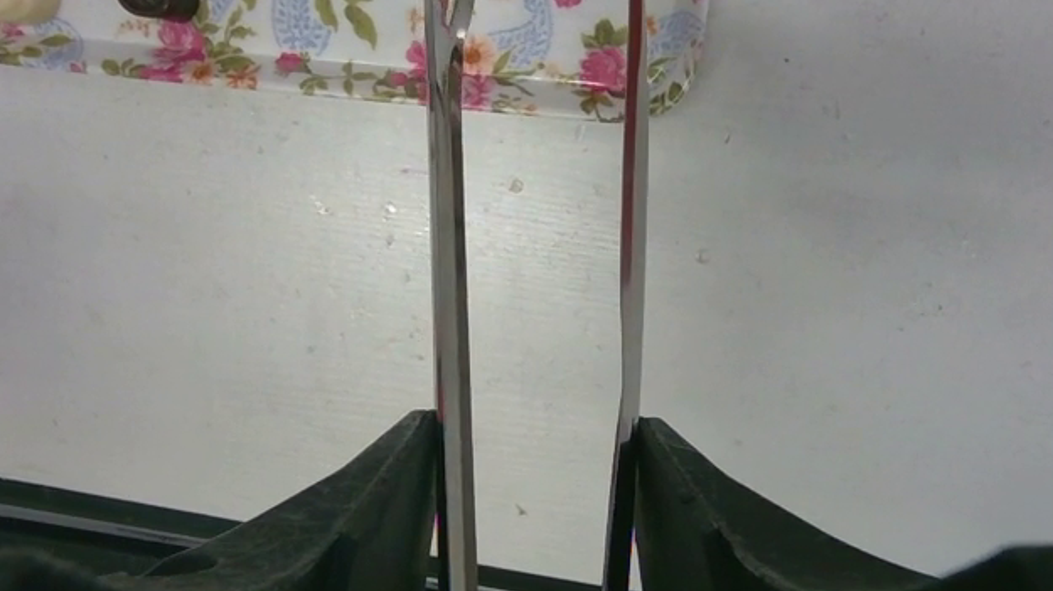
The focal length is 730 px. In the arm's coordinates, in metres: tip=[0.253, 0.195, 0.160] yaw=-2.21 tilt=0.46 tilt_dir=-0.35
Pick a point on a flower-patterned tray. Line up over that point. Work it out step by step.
Flower-patterned tray: at (307, 26)
Going straight down, the gripper lands at: (593, 217)
Error right in the image ≈ -0.108 m
Error up in the image ≈ 0.069 m
Image right, in the arm's axes = (cos(yaw), sin(yaw)) = (cos(-2.21), sin(-2.21)) = (-0.597, -0.803)
Image up, in the arm's axes = (-sin(yaw), cos(yaw)) = (0.803, -0.597)
Move = error right · image right + error up · image up = -0.108 · (-0.597, -0.803) + 0.069 · (0.803, -0.597) = (0.120, 0.046) m
Target = tip + move = (0.253, 0.195) + (0.120, 0.046) = (0.373, 0.241) m
Distance to move = √(0.120² + 0.046²) = 0.129 m
Lined up already (within 0.02 m)? 0.129 ≥ 0.02, so no
